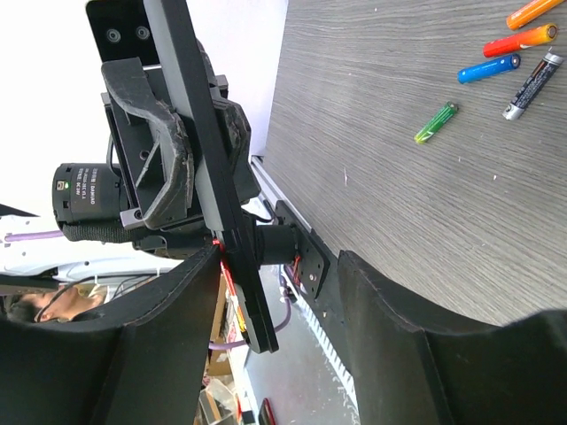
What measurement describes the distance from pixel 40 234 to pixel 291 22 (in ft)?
1.626

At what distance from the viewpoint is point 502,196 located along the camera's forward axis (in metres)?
0.238

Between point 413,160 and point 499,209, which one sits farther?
point 413,160

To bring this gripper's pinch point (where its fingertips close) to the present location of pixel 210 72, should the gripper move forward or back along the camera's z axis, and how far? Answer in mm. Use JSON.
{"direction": "forward", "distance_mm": 57}

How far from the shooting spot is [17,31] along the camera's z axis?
0.541 m

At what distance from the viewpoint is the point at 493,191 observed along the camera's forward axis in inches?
9.61

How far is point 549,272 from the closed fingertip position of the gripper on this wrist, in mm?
177

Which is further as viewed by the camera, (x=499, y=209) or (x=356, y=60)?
(x=356, y=60)

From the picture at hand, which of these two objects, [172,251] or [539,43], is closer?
[539,43]

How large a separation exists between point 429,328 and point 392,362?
0.016 metres

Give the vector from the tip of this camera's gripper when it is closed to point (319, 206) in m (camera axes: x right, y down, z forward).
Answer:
(0.051, -0.026, 0.341)

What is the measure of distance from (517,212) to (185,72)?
223 millimetres

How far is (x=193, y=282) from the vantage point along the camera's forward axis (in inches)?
4.13

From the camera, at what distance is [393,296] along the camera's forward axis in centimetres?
9.1

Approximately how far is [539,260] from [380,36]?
0.270 meters

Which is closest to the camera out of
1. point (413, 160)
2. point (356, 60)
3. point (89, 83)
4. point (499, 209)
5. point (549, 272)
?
point (549, 272)

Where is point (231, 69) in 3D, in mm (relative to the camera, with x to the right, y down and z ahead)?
(-103, -278, 672)

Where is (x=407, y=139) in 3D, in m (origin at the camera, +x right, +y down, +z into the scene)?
(0.116, -0.069, 0.325)

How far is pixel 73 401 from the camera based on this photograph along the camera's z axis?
0.051 meters

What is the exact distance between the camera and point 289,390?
0.574m

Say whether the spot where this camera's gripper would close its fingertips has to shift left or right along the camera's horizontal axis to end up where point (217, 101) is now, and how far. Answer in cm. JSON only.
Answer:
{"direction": "left", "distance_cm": 2.3}

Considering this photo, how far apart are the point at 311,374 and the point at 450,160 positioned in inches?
14.54

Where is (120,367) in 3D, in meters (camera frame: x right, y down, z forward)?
(-0.028, 0.026, 0.058)

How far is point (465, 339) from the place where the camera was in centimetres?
4.5

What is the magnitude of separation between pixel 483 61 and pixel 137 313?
0.931 ft

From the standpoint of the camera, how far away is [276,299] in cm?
63.5

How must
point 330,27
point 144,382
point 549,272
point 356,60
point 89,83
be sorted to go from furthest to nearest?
point 89,83 → point 330,27 → point 356,60 → point 549,272 → point 144,382
